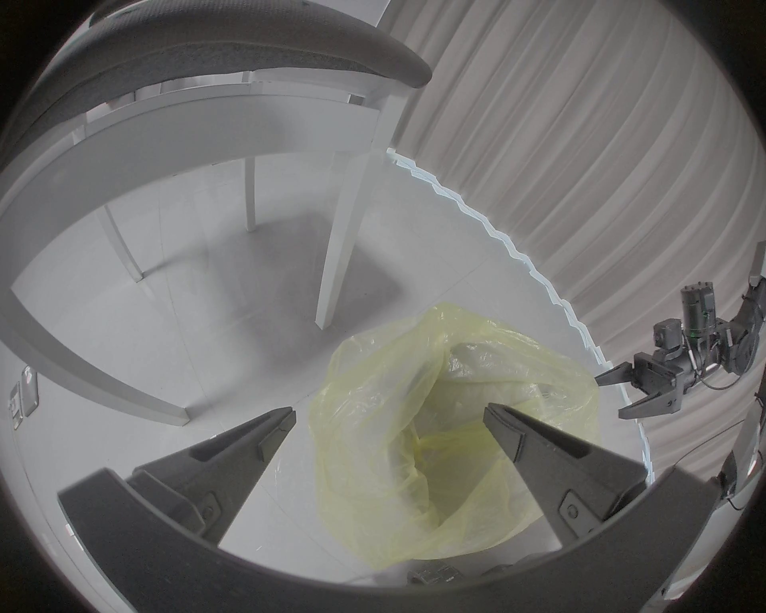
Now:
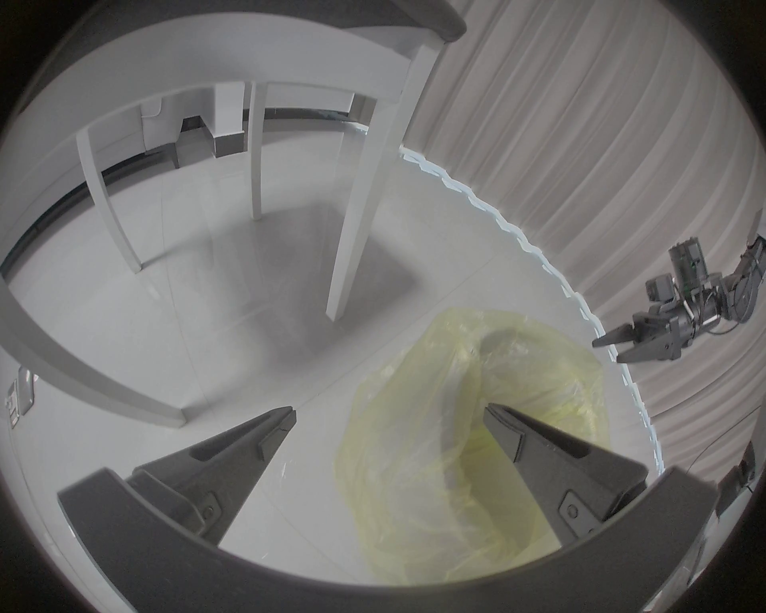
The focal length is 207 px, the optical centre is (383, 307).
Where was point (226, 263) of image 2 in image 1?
[223, 272]
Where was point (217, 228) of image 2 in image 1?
[214, 238]
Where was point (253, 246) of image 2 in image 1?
[248, 256]
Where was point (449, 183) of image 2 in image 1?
[439, 190]
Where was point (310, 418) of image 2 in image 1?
[301, 416]
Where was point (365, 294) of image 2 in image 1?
[352, 303]
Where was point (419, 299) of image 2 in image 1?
[403, 307]
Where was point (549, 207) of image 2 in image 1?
[536, 214]
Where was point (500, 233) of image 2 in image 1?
[488, 240]
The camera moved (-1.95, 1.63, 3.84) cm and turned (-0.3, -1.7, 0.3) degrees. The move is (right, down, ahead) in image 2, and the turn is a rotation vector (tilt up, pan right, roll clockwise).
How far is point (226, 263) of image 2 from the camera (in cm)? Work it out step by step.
Match in image 1: (223, 272)
Lens distortion: too large to triangulate
Depth by eye ~ 38.9 cm
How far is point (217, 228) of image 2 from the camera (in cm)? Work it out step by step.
Match in image 1: (214, 238)
Lens distortion: too large to triangulate
Depth by eye ~ 42.8 cm
